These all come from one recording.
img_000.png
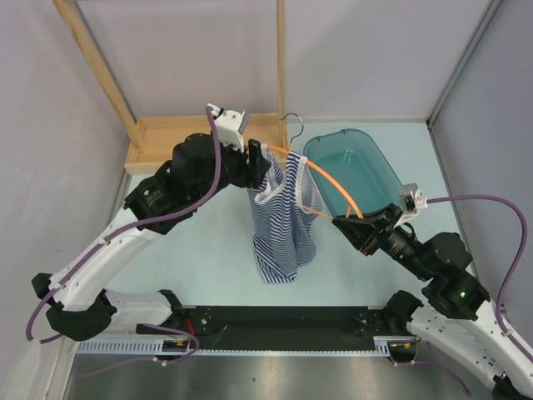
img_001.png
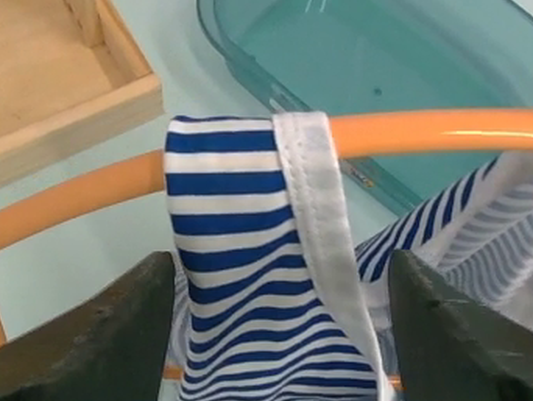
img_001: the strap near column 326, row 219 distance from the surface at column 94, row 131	46 centimetres
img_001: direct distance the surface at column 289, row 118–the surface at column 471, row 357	6 centimetres
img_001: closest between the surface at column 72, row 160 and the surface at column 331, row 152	the surface at column 331, row 152
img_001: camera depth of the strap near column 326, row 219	13 centimetres
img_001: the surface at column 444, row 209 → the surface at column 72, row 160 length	46 centimetres
